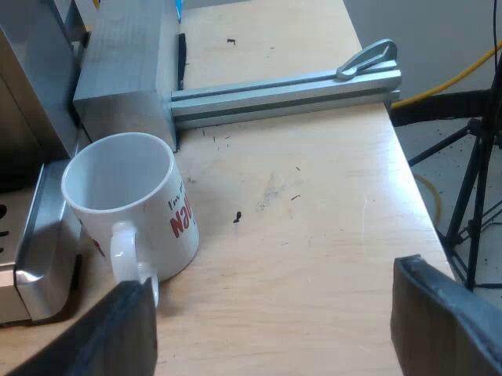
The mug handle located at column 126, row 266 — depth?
Its depth is about 314 millimeters.
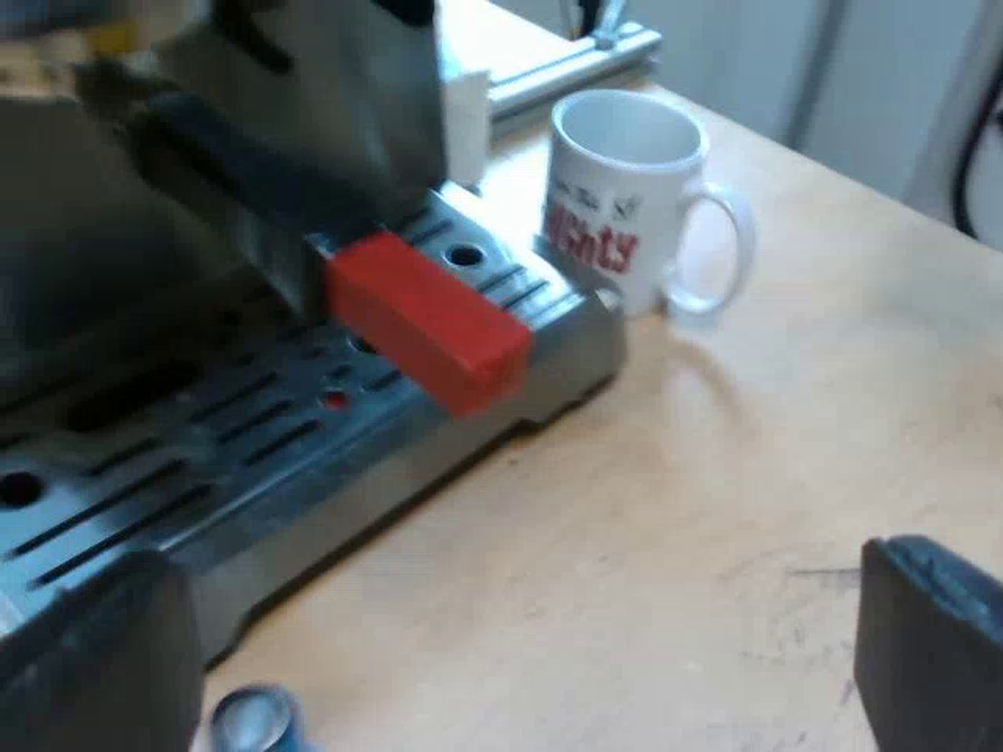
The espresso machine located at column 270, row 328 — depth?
Its depth is about 405 millimeters.
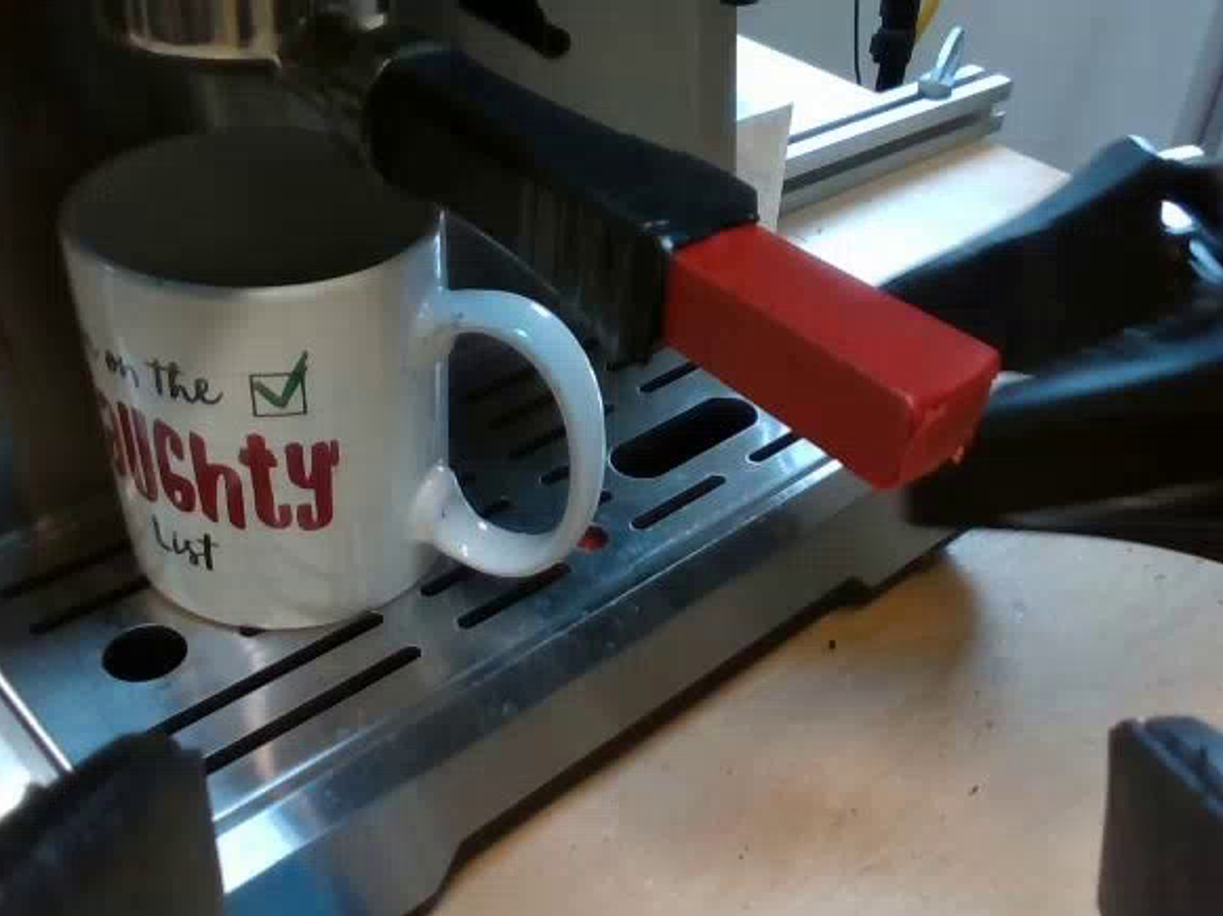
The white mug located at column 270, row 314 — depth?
Its depth is about 258 millimeters.
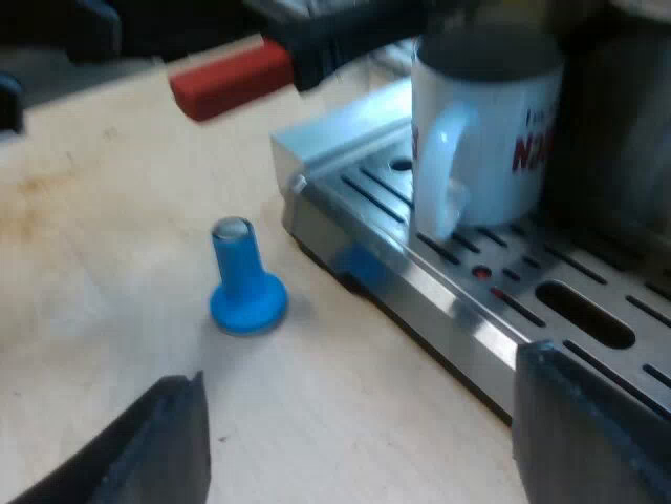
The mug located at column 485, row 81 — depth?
Its depth is about 333 millimeters.
